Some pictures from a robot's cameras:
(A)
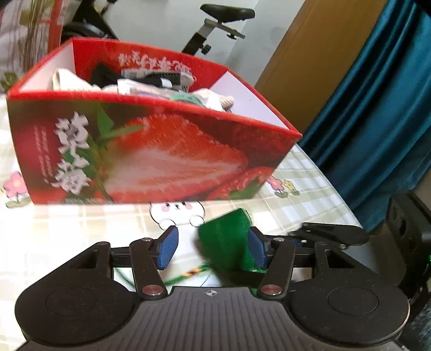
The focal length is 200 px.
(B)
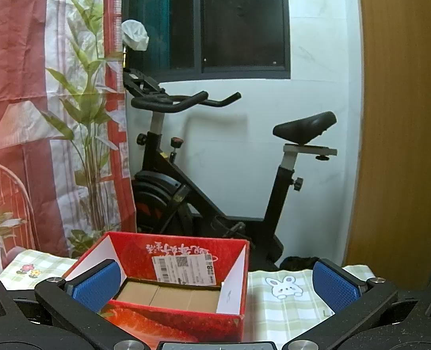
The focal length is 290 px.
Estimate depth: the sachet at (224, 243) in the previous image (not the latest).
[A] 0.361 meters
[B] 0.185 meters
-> B
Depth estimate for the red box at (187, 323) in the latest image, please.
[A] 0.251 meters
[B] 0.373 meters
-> B
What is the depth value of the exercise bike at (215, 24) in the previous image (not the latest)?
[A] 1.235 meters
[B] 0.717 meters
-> B
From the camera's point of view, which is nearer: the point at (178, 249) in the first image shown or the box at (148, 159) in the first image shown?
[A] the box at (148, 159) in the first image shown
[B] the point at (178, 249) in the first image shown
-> A
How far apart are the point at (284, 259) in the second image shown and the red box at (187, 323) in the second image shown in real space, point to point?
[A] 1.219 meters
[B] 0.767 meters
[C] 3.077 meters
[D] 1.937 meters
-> A
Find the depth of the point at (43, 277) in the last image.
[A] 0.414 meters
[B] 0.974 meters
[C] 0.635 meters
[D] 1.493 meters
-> C
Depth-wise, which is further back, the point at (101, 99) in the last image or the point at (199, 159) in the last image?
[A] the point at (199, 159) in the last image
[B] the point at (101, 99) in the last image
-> A
